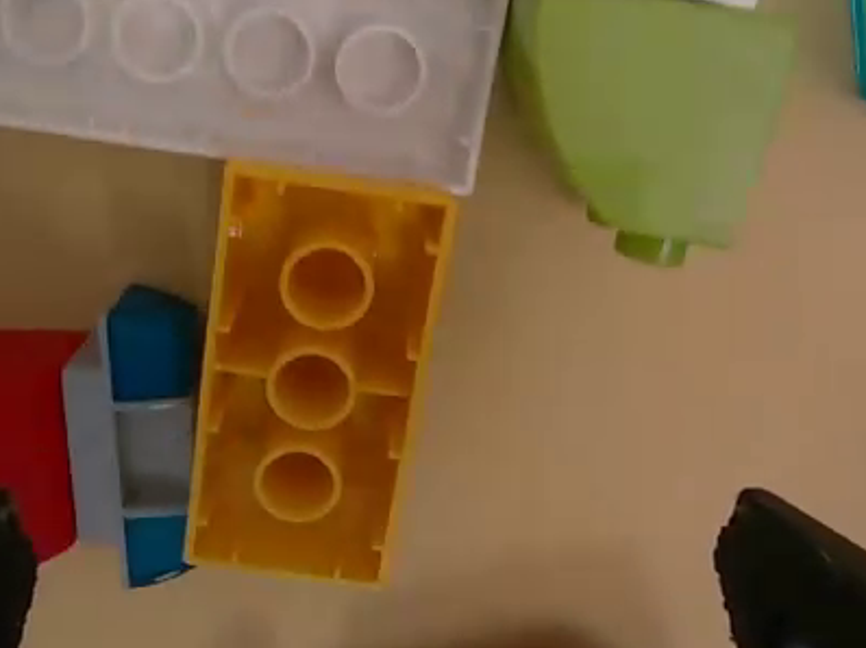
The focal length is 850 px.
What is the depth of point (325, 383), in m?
0.131
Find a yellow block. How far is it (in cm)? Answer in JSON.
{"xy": [329, 259], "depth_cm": 12.7}
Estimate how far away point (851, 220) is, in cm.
14.2
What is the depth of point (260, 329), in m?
0.130
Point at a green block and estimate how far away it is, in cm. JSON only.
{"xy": [653, 92], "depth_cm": 10.4}
